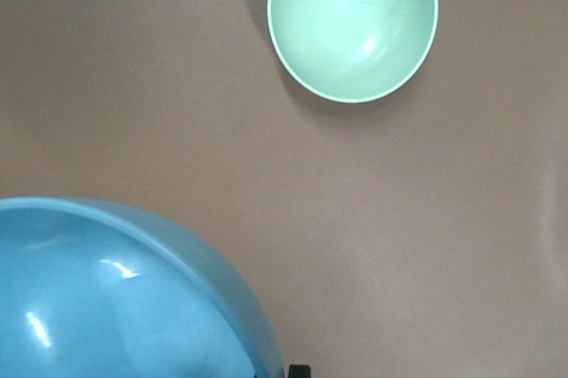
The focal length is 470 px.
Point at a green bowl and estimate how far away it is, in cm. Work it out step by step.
Position in the image: (353, 0)
Opposite edges: (268, 19), (436, 19)
Span in pixels = 436 − 268 = 168 px
Real span ≈ 13.3 cm
Distance = focal length × real span / span in pixels = 470 × 13.3 / 168 = 37.2 cm
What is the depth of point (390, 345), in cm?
52.2
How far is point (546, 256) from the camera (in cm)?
51.1
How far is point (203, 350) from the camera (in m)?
0.200
